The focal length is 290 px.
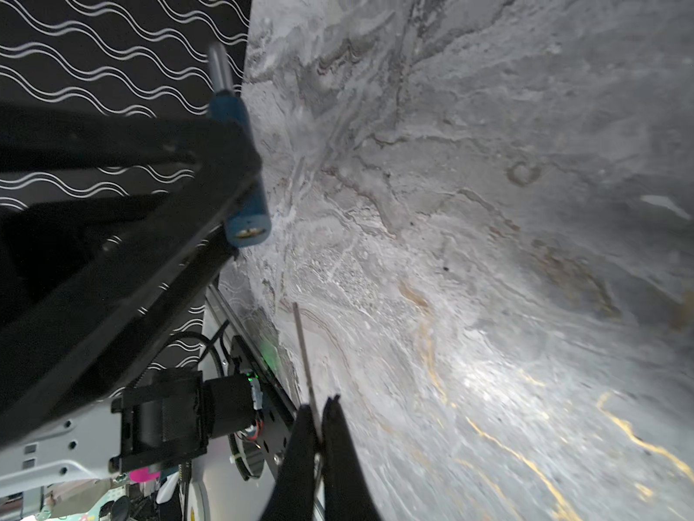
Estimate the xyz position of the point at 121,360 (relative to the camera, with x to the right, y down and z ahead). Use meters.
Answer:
(-0.076, 0.032, 0.092)

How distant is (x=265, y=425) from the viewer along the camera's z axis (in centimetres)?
34.8

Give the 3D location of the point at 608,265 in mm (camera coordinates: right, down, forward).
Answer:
(106, 2, 130)

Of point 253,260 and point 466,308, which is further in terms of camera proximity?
point 253,260

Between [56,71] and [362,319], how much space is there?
53.7 cm

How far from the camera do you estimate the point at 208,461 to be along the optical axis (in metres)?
0.532

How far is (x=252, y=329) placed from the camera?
0.412 m

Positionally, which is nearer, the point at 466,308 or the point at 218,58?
the point at 218,58

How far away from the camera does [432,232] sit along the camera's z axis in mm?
192

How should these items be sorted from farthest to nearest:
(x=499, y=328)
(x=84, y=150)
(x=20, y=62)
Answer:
(x=20, y=62) > (x=499, y=328) > (x=84, y=150)

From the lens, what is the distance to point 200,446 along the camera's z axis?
297 millimetres

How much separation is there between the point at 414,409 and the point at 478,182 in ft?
0.459

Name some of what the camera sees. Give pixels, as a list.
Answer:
- key (305, 356)

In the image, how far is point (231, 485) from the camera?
1.433 ft

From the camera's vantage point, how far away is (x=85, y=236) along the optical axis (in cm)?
9.6

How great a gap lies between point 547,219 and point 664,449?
8.9cm

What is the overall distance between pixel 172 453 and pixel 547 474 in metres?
0.302

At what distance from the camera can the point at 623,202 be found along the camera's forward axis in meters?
0.127
